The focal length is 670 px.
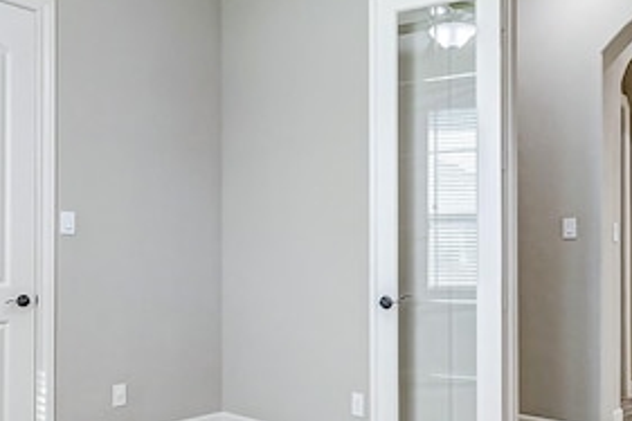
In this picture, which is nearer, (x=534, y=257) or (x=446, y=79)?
(x=446, y=79)

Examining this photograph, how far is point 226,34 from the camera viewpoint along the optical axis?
4485mm

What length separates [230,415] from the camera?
4.24 meters

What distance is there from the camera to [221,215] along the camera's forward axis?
14.5 feet

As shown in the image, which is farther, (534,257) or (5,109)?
(534,257)

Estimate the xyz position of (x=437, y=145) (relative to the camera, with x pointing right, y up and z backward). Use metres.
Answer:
(0.59, 0.31, -3.24)

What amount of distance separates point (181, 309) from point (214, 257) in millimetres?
419

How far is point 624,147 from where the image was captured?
17.1 feet

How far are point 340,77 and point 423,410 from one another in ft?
6.08

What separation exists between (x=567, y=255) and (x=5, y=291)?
325 centimetres

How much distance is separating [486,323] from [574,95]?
1.97m

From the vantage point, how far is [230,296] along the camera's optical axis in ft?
14.2

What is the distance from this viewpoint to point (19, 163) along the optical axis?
347cm

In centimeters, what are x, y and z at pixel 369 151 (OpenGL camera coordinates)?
(28, 29, -340)

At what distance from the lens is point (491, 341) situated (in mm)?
2918

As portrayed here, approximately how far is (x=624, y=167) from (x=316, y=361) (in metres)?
2.99

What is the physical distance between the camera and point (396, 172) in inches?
128

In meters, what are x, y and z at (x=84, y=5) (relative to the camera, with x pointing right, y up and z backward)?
(-1.27, 1.12, -3.81)

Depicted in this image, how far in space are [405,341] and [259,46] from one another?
209 cm

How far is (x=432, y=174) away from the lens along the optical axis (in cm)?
325
